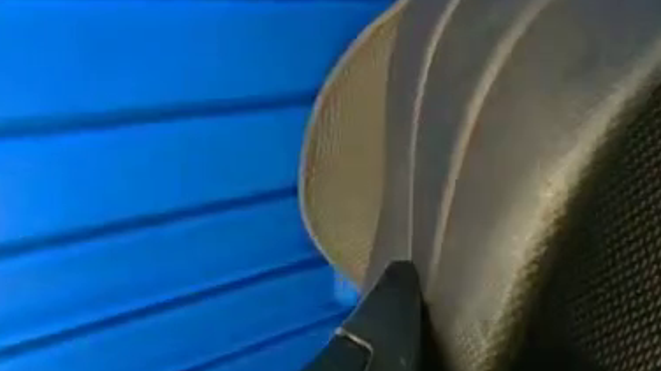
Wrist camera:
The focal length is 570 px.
From this vantage point, how far off is the spot at pixel (4, 276)? Reply in plain English.

Around 5.5 inches.

Would you say the spot at pixel (510, 349) lies more than 6 inches from where the camera is?

no

What is the depth value of the spot at pixel (500, 340)? Reply in plain English.

Depth: 2.7 inches.

Estimate how far from the lens the spot at pixel (401, 329) is. Reply in plain English.

I'd say 2.9 inches.

How far is the spot at pixel (76, 95) from me, looking through this camera? Reply in plain English.

Estimated at 5.2 inches.

Any idea how far the spot at pixel (500, 340) is from the spot at pixel (292, 238)? Reply in plain English.

Best guess: 4.9 inches.

Can you measure the spot at pixel (401, 329) to the spot at pixel (34, 16)? Reply in plain English.

About 3.9 inches apart.

Give me the depth of the spot at pixel (34, 16). Reply in plain English.

It's about 4.8 inches away.

